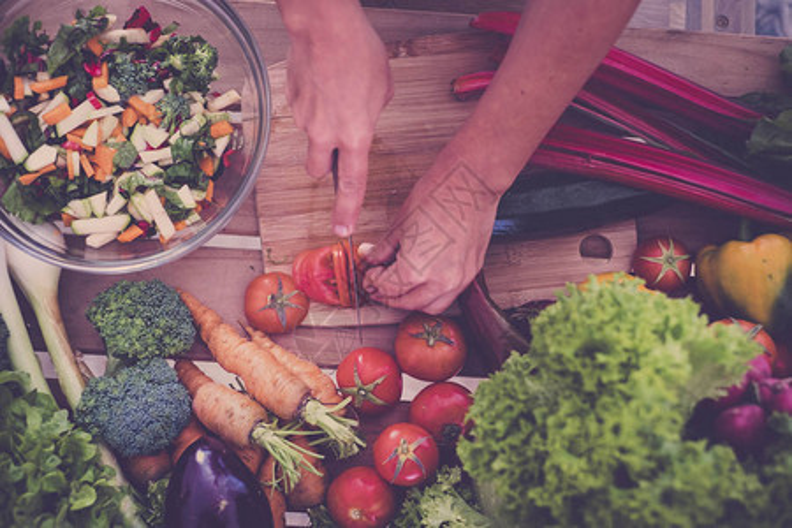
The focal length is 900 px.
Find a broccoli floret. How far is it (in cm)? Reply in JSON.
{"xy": [136, 407], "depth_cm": 73.7}
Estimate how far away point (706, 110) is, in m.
0.789
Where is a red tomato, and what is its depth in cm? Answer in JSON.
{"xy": [430, 347], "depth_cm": 77.6}
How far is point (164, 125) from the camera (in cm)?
73.7
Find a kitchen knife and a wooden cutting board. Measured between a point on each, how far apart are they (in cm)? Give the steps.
Kitchen knife: at (351, 257), depth ~ 77.5 cm
Wooden cutting board: at (396, 178), depth ~ 80.3 cm
Gap across the image ~ 8.1 cm
Depth gap = 80.3 - 77.5 = 2.8 cm
Straight-line distance = sqrt(gap across the image**2 + depth gap**2) = sqrt(8.1**2 + 2.8**2) = 8.6 cm
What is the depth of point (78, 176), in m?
0.731
